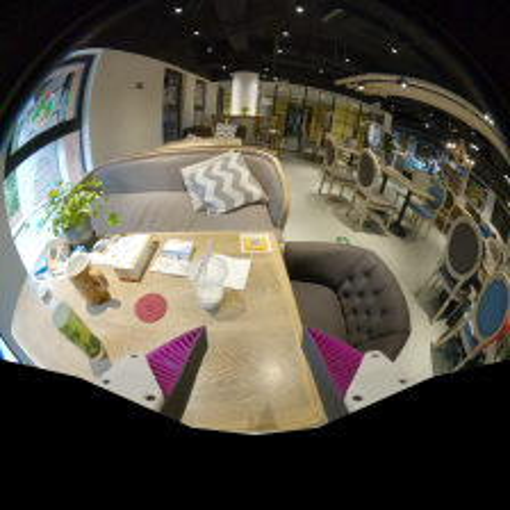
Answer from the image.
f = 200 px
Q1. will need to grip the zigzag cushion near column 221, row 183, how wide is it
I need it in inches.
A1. approx. 16.9 inches

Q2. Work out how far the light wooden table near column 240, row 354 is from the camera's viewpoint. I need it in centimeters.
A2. approx. 37.2 centimeters

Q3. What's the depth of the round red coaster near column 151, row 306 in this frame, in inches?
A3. approx. 17.1 inches

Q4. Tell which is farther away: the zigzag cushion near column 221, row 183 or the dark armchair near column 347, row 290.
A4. the zigzag cushion

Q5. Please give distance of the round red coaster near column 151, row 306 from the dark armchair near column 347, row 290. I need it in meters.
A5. approx. 0.748 meters

